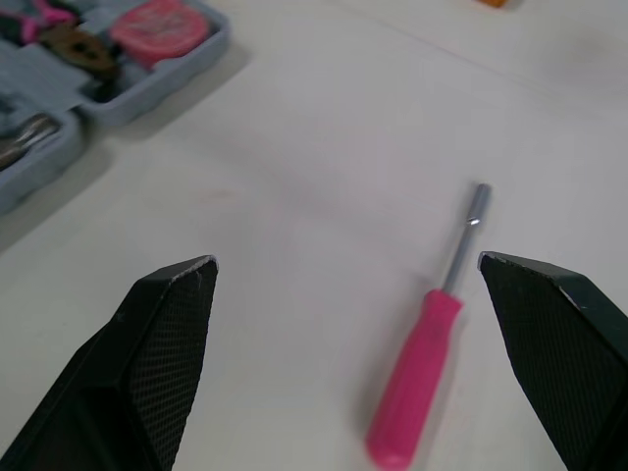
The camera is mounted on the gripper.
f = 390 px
Looking at this photo, what's the depth of the pink screwdriver seen at (424, 368)?
Approximately 17.2 cm.
Looking at this photo, what's the depth of pixel (624, 323)?
Approximately 6.3 cm.
Looking at this photo, what's the depth of pixel (540, 410)?
Approximately 7.5 cm.
Looking at this photo, what's the depth of pixel (534, 325)?
Approximately 7.8 cm.
